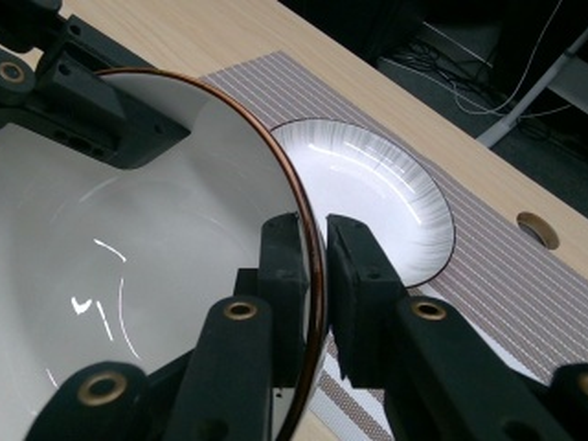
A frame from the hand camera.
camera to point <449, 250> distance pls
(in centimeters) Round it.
32
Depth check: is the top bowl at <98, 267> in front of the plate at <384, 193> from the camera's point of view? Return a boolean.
true
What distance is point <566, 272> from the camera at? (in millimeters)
407
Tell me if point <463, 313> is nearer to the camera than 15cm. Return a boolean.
false
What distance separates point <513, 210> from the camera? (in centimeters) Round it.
45
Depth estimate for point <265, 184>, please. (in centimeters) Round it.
10
